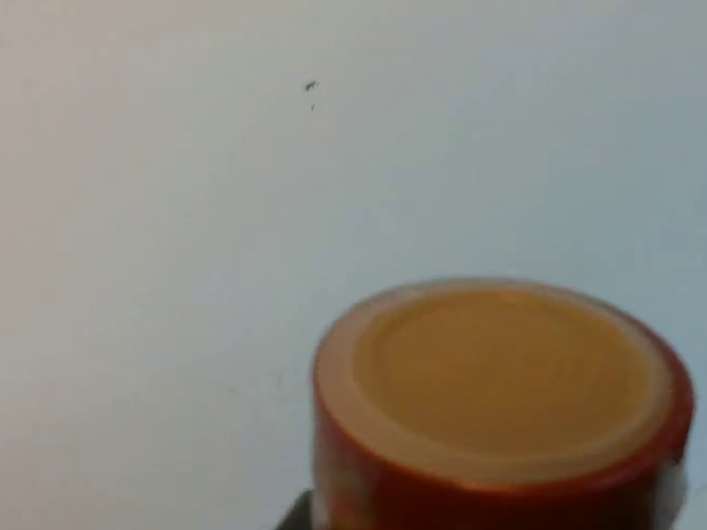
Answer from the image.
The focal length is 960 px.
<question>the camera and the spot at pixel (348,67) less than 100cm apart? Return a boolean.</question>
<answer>true</answer>
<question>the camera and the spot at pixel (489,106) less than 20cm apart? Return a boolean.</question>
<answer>false</answer>
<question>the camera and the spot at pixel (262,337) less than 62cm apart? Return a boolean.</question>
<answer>true</answer>
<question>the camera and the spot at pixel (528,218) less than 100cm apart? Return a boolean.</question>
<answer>true</answer>
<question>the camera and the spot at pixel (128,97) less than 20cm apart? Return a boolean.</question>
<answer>false</answer>
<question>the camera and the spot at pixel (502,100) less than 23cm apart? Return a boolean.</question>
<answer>false</answer>
